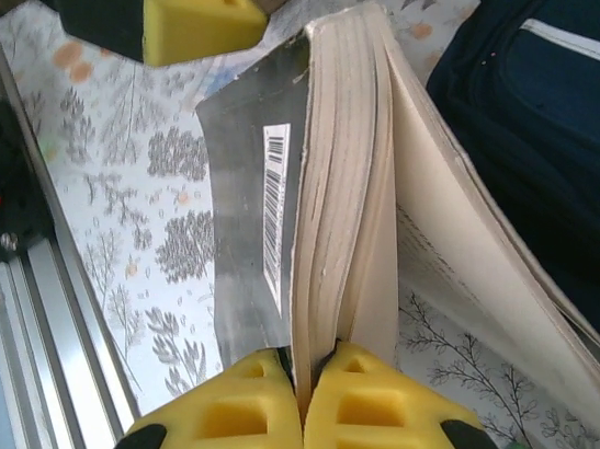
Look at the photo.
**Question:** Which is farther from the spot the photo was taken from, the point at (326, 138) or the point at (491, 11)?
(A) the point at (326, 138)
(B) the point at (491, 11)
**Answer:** (B)

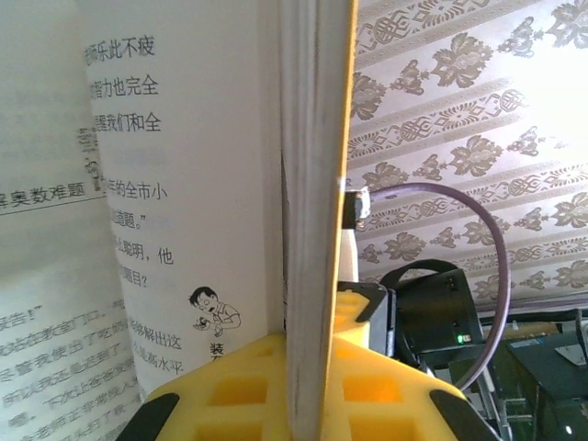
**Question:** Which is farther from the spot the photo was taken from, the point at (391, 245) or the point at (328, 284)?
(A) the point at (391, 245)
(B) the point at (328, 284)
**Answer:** (A)

